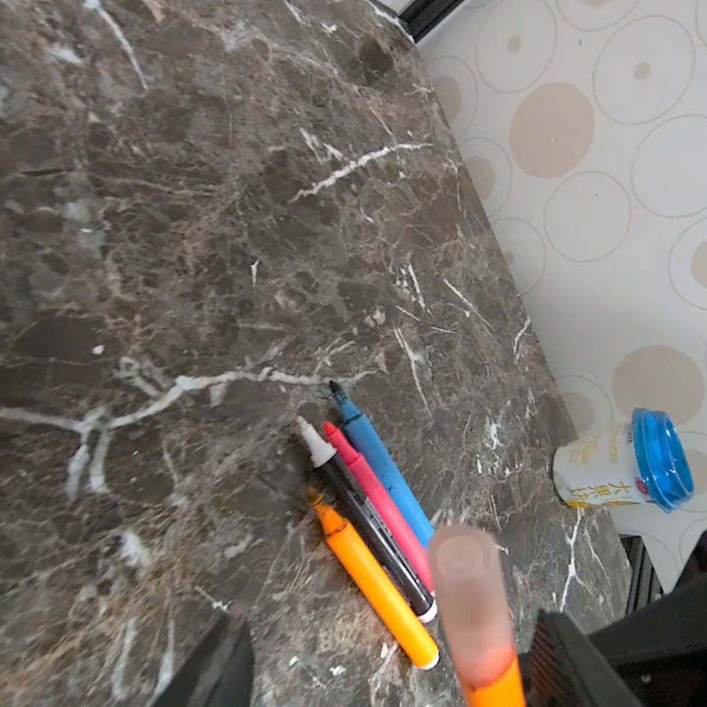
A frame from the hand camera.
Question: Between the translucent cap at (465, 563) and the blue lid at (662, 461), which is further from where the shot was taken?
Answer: The blue lid.

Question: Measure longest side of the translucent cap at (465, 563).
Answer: 3.7 cm.

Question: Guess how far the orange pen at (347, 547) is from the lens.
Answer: 26.1 cm.

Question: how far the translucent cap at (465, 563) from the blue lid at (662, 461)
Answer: 42.3 cm.

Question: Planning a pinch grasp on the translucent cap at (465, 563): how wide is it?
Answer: 1.5 cm.

